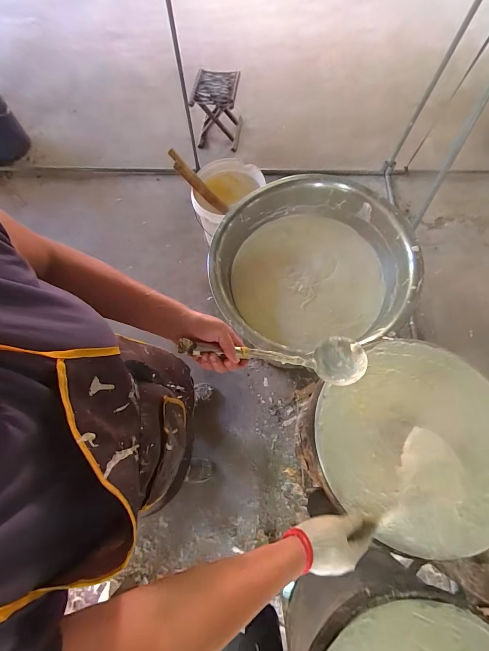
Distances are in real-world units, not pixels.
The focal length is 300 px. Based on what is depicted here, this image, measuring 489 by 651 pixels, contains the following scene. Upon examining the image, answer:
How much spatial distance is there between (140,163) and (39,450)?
2158 mm

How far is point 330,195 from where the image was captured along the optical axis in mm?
914

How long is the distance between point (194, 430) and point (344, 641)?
0.97 metres

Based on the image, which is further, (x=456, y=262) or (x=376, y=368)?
(x=456, y=262)

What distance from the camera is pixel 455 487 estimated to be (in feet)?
1.75

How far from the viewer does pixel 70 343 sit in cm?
26.5

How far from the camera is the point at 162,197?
1.86 meters

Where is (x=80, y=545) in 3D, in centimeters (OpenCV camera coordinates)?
(-12.9, 17.3, 23.4)

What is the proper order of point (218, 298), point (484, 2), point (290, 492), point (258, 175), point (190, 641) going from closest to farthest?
1. point (190, 641)
2. point (218, 298)
3. point (258, 175)
4. point (290, 492)
5. point (484, 2)

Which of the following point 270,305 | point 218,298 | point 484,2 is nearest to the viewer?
point 218,298

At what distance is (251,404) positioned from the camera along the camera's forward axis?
4.629 feet

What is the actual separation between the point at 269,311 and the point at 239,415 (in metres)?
0.68

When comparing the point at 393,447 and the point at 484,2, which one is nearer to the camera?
the point at 393,447

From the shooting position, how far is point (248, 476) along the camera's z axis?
51.04 inches

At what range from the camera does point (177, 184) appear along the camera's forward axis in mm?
1857

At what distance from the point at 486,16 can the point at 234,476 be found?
2.66 metres

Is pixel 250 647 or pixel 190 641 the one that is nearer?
pixel 190 641

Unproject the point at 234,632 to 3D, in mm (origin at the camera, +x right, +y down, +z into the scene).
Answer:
(-11, 333, 322)

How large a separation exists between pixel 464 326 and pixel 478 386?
47.84 inches

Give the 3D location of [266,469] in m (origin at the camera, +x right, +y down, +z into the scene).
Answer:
(0.097, 0.630, 1.303)

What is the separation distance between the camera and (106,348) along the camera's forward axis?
0.30 metres

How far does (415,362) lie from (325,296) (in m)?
0.33

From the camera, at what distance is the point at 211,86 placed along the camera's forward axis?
1772mm
